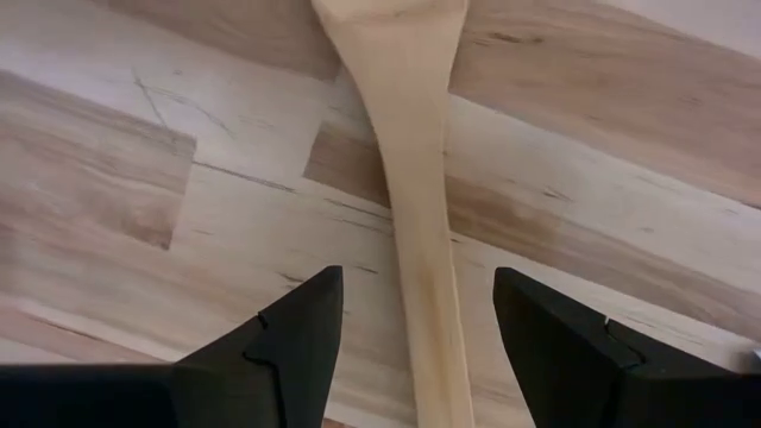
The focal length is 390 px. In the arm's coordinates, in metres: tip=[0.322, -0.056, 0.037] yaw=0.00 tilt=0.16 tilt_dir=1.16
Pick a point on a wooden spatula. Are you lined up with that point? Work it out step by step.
Wooden spatula: pixel (395, 36)
Where the gripper would land: (405, 251)
Gap right in the image ≈ -0.004 m
Gap up in the image ≈ 0.074 m
Image right, in the arm's axes = (cos(yaw), sin(yaw)) = (cos(0.00), sin(0.00)) = (1.000, 0.000)
Image up, in the arm's axes = (-sin(yaw), cos(yaw)) = (0.000, 1.000)
Move = gap right × image right + gap up × image up = -0.004 × (1.000, 0.000) + 0.074 × (0.000, 1.000) = (-0.004, 0.074) m
New position = tip + move = (0.322, -0.056) + (-0.004, 0.074) = (0.318, 0.018) m
Distance to move = √((-0.004)² + 0.074²) = 0.074 m
Lined up (within 0.02 m)? 0.074 ≥ 0.02, so no
